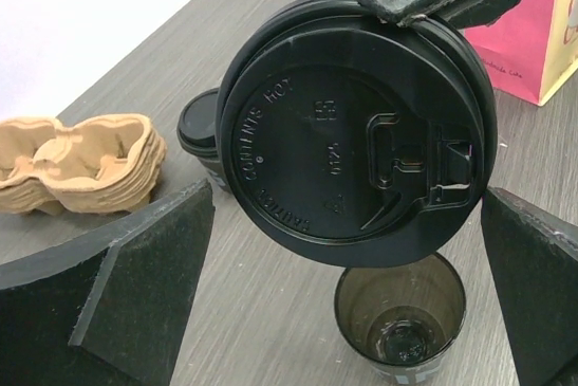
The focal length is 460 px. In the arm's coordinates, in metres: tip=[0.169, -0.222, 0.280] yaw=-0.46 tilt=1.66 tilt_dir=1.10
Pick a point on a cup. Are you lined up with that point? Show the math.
Cup: pixel (402, 301)
Going straight down, the gripper lands at: (346, 194)
Gap right in the image ≈ 0.006 m
Gap up in the image ≈ 0.080 m, ignoring height (the point only appears below the landing spot because of the viewpoint)
Image right, in the arm's axes = (cos(yaw), sin(yaw)) = (cos(-0.46), sin(-0.46)) = (0.896, -0.444)
Image up, in the arm's axes = (-sin(yaw), cos(yaw)) = (0.444, 0.896)
Move = gap right * image right + gap up * image up = 0.006 * (0.896, -0.444) + 0.080 * (0.444, 0.896) = (0.041, 0.069) m
Target = tip + move = (0.169, -0.222) + (0.041, 0.069) = (0.210, -0.153) m
Distance to move = sqrt(0.041^2 + 0.069^2) = 0.080 m
Lined up (within 0.02 m)? 0.080 >= 0.02, so no
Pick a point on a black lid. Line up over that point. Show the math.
Black lid: pixel (200, 111)
Going straight down, the gripper lands at: (346, 194)
Gap right in the image ≈ -0.178 m
Gap up in the image ≈ 0.250 m
Image right, in the arm's axes = (cos(yaw), sin(yaw)) = (cos(-0.46), sin(-0.46)) = (0.896, -0.444)
Image up, in the arm's axes = (-sin(yaw), cos(yaw)) = (0.444, 0.896)
Move = gap right * image right + gap up * image up = -0.178 * (0.896, -0.444) + 0.250 * (0.444, 0.896) = (-0.048, 0.303) m
Target = tip + move = (0.169, -0.222) + (-0.048, 0.303) = (0.121, 0.081) m
Distance to move = sqrt((-0.048)^2 + 0.303^2) = 0.307 m
Lined up to begin with (within 0.02 m)? 0.307 >= 0.02, so no
